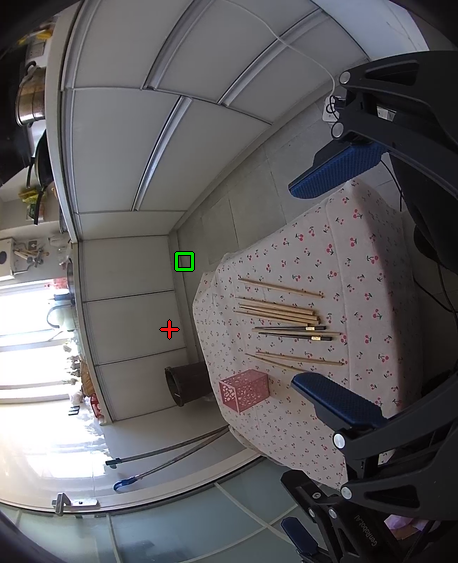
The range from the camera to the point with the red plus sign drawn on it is 1414 mm.
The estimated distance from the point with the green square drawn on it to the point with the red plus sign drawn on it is 492 mm.
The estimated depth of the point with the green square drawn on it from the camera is 1520 mm.
